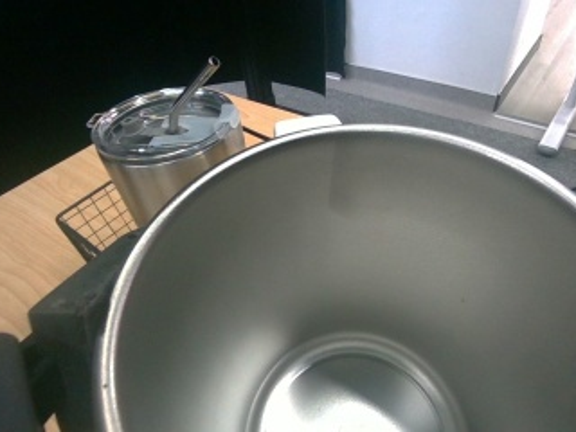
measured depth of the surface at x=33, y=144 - 103.8 centimeters.
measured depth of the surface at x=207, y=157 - 23.1 centimeters.
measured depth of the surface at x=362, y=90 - 196.5 centimeters.
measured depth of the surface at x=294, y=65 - 153.1 centimeters.
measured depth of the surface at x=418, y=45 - 172.3 centimeters.
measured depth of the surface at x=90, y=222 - 44.6 centimeters.
